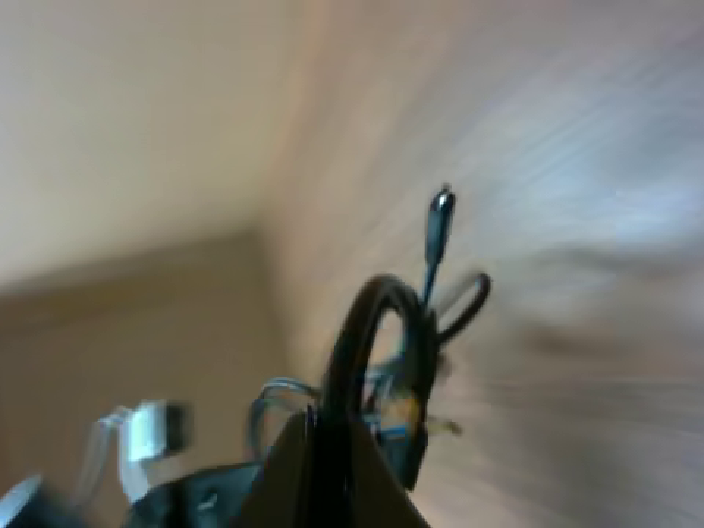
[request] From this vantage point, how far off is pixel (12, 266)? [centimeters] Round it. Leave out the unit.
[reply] 90
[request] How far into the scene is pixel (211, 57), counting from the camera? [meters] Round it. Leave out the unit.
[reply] 0.51
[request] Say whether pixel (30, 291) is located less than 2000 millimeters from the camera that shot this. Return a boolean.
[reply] True
